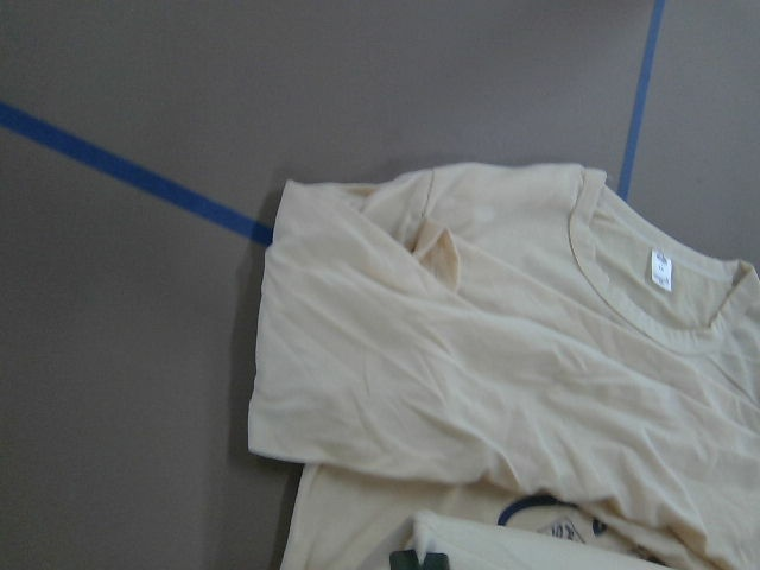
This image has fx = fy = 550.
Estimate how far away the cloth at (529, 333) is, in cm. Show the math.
Physical span ≈ 20.9 cm
Endpoints: (494, 487), (568, 165)
Span in the image = sqrt((568 - 494)^2 + (487 - 165)^2) = 330 px
Distance = focal length * physical span / span in the image = 550 * 20.9 / 330 = 34.8 cm
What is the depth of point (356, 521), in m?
0.282
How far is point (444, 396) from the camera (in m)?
0.313
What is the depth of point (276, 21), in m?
0.306
